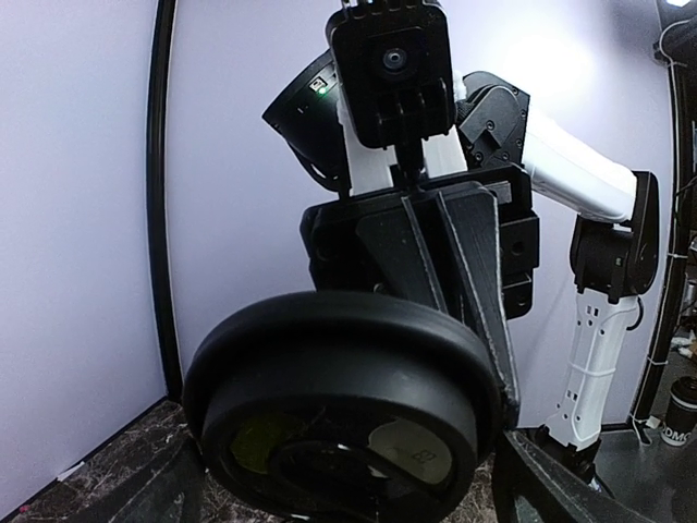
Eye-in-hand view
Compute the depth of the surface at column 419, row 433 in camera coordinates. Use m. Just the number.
0.073
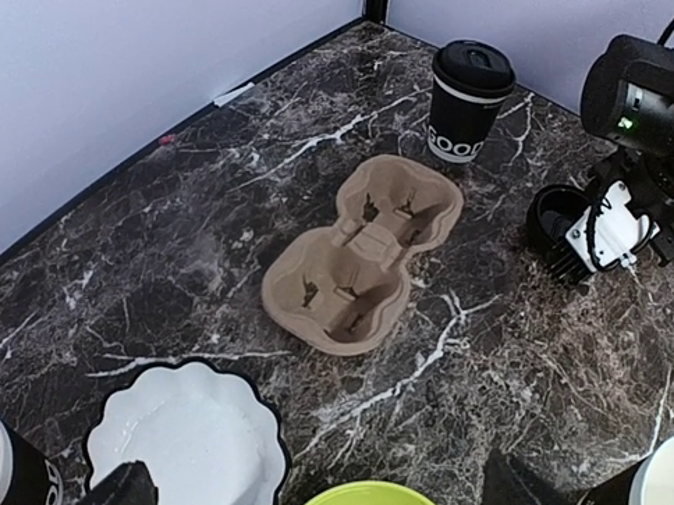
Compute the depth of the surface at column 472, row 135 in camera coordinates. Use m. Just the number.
0.485
